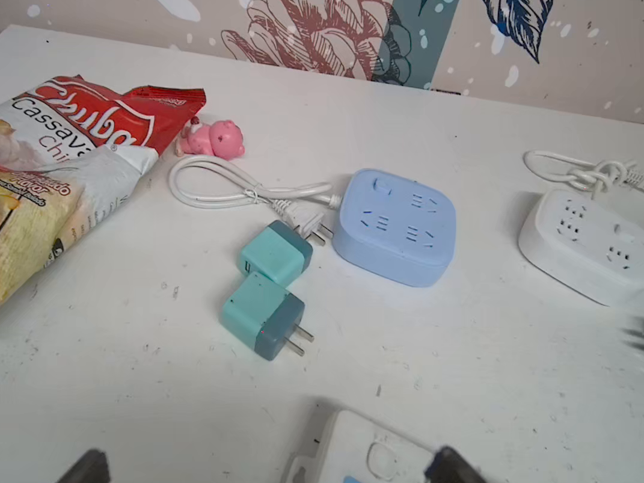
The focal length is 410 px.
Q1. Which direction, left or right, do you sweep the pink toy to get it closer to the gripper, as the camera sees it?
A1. right

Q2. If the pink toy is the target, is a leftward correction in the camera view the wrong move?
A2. no

